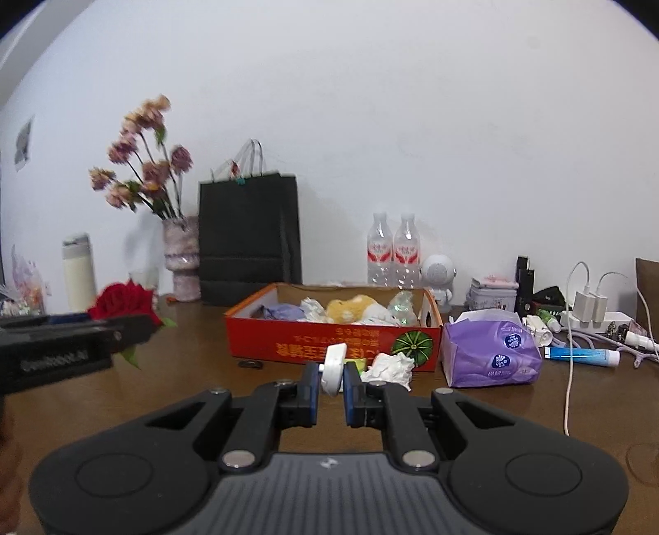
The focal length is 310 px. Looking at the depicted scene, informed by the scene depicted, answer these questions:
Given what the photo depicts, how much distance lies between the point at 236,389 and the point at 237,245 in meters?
0.43

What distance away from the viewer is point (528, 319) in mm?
524

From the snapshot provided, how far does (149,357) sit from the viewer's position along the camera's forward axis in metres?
0.46

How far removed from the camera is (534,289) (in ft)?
2.22

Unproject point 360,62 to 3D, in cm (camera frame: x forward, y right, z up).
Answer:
(62.6, 7.5, 61.3)

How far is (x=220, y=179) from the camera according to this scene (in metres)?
0.74

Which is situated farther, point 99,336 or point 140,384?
point 140,384

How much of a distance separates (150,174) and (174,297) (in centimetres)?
36.3

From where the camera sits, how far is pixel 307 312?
592mm

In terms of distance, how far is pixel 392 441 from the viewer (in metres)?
0.06

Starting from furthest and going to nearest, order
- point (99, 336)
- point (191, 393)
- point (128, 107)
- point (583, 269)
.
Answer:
point (128, 107) > point (583, 269) > point (191, 393) > point (99, 336)

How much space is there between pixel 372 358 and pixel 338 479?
38.4cm

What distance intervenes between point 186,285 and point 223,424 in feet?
2.68

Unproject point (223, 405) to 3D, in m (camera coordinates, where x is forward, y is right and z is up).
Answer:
(0.079, -0.031, -0.031)

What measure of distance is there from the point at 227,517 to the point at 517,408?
0.38 metres

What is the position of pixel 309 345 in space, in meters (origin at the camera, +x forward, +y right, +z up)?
(0.440, -0.033, -0.071)

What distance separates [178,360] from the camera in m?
0.46

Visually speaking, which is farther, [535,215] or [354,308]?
[535,215]

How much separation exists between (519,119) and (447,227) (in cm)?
36.5

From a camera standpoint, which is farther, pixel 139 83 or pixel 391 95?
pixel 139 83

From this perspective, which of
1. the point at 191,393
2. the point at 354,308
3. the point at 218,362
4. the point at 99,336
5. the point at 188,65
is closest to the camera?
the point at 99,336

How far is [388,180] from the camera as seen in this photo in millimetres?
704

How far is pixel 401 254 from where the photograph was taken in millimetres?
686
